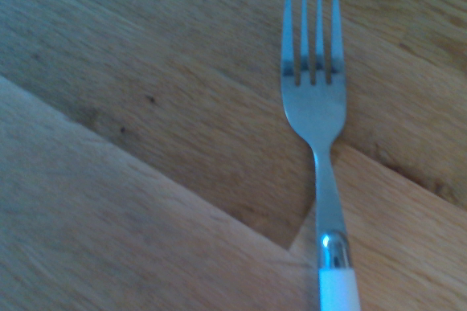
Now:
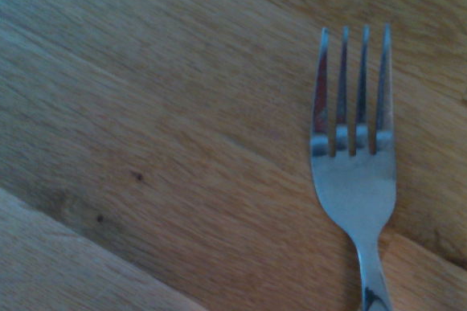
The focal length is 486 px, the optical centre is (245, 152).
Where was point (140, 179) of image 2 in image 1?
[152, 101]
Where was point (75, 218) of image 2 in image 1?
[104, 130]
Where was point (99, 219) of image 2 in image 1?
[122, 130]
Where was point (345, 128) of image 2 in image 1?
[307, 64]
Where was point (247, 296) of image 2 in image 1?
[232, 188]
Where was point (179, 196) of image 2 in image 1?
[182, 115]
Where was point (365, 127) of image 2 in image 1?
[322, 63]
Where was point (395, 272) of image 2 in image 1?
[343, 172]
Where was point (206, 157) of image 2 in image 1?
[203, 87]
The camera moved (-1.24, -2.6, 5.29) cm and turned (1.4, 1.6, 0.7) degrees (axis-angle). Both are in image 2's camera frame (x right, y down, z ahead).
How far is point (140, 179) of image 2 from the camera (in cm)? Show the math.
In image 1: (152, 101)
Lens distortion: small
Without the rotation = (152, 101) rotated by (-1.4, -1.6, -0.7) degrees = (138, 114)
Parallax in y = 114 - 179 = -65 px
Pixels from centre = 114 - 152 = -38 px
Depth = (focal length · move down - pixels from centre · move ahead) / parallax = (486 · (-2.6) - (-38) · 5.29) / (-65) = (-1263.6 - (-201.02)) / (-65) = -1062.58 / (-65) = 16.3 cm
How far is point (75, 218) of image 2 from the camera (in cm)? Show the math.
In image 1: (104, 130)
Lens distortion: small
Without the rotation = (104, 130) rotated by (-1.4, -1.6, -0.7) degrees = (89, 144)
Parallax in y = 144 - 218 = -74 px
Pixels from centre = 144 - 152 = -8 px
Depth = (focal length · move down - pixels from centre · move ahead) / parallax = (486 · (-2.6) - (-8) · 5.29) / (-74) = (-1263.6 - (-42.32)) / (-74) = -1221.28 / (-74) = 16.5 cm
